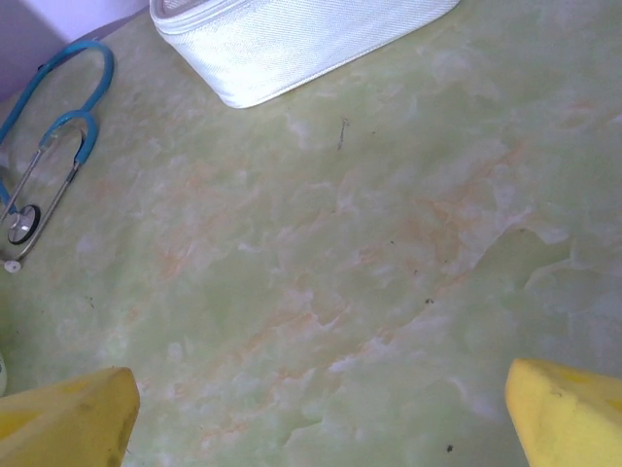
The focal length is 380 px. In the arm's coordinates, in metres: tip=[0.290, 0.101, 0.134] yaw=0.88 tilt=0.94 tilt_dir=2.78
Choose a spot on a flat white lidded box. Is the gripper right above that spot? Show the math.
Flat white lidded box: at (292, 40)
Where the gripper would land: (420, 394)
Error right in the image ≈ -0.048 m
Error up in the image ≈ 0.232 m
Image right, in the arm's axes = (cos(yaw), sin(yaw)) = (cos(0.88), sin(0.88)) = (0.637, 0.771)
Image up, in the arm's axes = (-sin(yaw), cos(yaw)) = (-0.771, 0.637)
Move = error right × image right + error up × image up = -0.048 × (0.637, 0.771) + 0.232 × (-0.771, 0.637) = (-0.209, 0.111) m
Goal = tip + move = (0.290, 0.101) + (-0.209, 0.111) = (0.081, 0.212) m
Distance to move = √((-0.209)² + 0.111²) = 0.237 m
Lined up (within 0.02 m)? 0.237 ≥ 0.02, so no
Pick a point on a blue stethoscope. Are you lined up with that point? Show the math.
Blue stethoscope: at (90, 132)
Where the gripper would land: (420, 394)
Error right in the image ≈ -0.308 m
Error up in the image ≈ 0.268 m
Image right, in the arm's axes = (cos(yaw), sin(yaw)) = (cos(0.88), sin(0.88)) = (0.637, 0.771)
Image up, in the arm's axes = (-sin(yaw), cos(yaw)) = (-0.771, 0.637)
Move = error right × image right + error up × image up = -0.308 × (0.637, 0.771) + 0.268 × (-0.771, 0.637) = (-0.403, -0.067) m
Goal = tip + move = (0.290, 0.101) + (-0.403, -0.067) = (-0.113, 0.034) m
Distance to move = √((-0.403)² + (-0.067)²) = 0.409 m
Lined up (within 0.02 m)? 0.409 ≥ 0.02, so no
